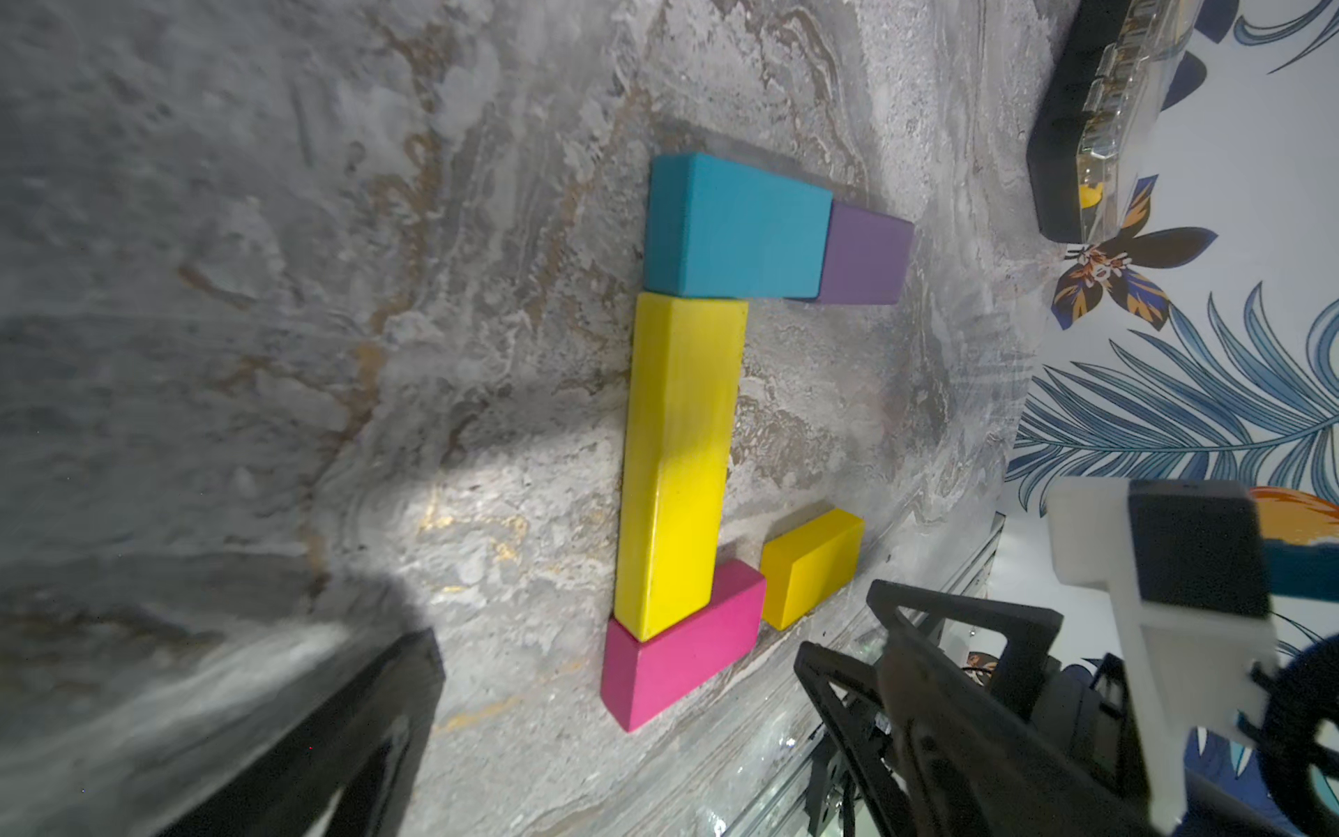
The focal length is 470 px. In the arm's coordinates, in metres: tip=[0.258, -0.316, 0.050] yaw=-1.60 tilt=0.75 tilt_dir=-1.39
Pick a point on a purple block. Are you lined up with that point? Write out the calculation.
Purple block: at (867, 257)
Spot straight below the gripper: (559, 565)
Gap right in the picture ≈ 0.115 m
Gap up in the picture ≈ 0.069 m
Picture right, in the arm's axes = (cos(yaw), sin(yaw)) = (cos(-1.60), sin(-1.60)) = (-0.029, -1.000)
Picture up, in the arm's axes = (-sin(yaw), cos(yaw)) = (1.000, -0.029)
Move = gap right * picture right + gap up * picture up = 0.115 * (-0.029, -1.000) + 0.069 * (1.000, -0.029) = (0.066, -0.117) m
Target = tip + move = (0.258, -0.316) + (0.066, -0.117) = (0.324, -0.433) m
Length of the move = sqrt(0.066^2 + (-0.117)^2) = 0.134 m
Lined up (within 0.02 m)? 0.134 >= 0.02, so no
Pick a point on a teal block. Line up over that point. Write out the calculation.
Teal block: at (736, 222)
Spot straight below the gripper: (559, 565)
Gap right in the picture ≈ 0.046 m
Gap up in the picture ≈ 0.079 m
Picture right, in the arm's axes = (cos(yaw), sin(yaw)) = (cos(-1.60), sin(-1.60)) = (-0.029, -1.000)
Picture up, in the arm's axes = (-sin(yaw), cos(yaw)) = (1.000, -0.029)
Move = gap right * picture right + gap up * picture up = 0.046 * (-0.029, -1.000) + 0.079 * (1.000, -0.029) = (0.078, -0.048) m
Target = tip + move = (0.258, -0.316) + (0.078, -0.048) = (0.336, -0.364) m
Length of the move = sqrt(0.078^2 + (-0.048)^2) = 0.092 m
Lined up before moving (within 0.02 m)? 0.092 >= 0.02, so no
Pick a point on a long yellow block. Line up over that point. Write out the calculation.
Long yellow block: at (685, 333)
Spot straight below the gripper: (559, 565)
Gap right in the picture ≈ 0.030 m
Gap up in the picture ≈ 0.056 m
Picture right, in the arm's axes = (cos(yaw), sin(yaw)) = (cos(-1.60), sin(-1.60)) = (-0.029, -1.000)
Picture up, in the arm's axes = (-sin(yaw), cos(yaw)) = (1.000, -0.029)
Move = gap right * picture right + gap up * picture up = 0.030 * (-0.029, -1.000) + 0.056 * (1.000, -0.029) = (0.055, -0.032) m
Target = tip + move = (0.258, -0.316) + (0.055, -0.032) = (0.313, -0.348) m
Length of the move = sqrt(0.055^2 + (-0.032)^2) = 0.064 m
Lined up before moving (within 0.02 m)? 0.064 >= 0.02, so no
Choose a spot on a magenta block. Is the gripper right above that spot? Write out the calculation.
Magenta block: at (657, 669)
Spot straight below the gripper: (559, 565)
Gap right in the picture ≈ 0.021 m
Gap up in the picture ≈ -0.037 m
Picture right, in the arm's axes = (cos(yaw), sin(yaw)) = (cos(-1.60), sin(-1.60)) = (-0.029, -1.000)
Picture up, in the arm's axes = (-sin(yaw), cos(yaw)) = (1.000, -0.029)
Move = gap right * picture right + gap up * picture up = 0.021 * (-0.029, -1.000) + (-0.037) * (1.000, -0.029) = (-0.038, -0.020) m
Target = tip + move = (0.258, -0.316) + (-0.038, -0.020) = (0.220, -0.336) m
Length of the move = sqrt((-0.038)^2 + (-0.020)^2) = 0.043 m
Lined up (within 0.02 m)? 0.043 >= 0.02, so no
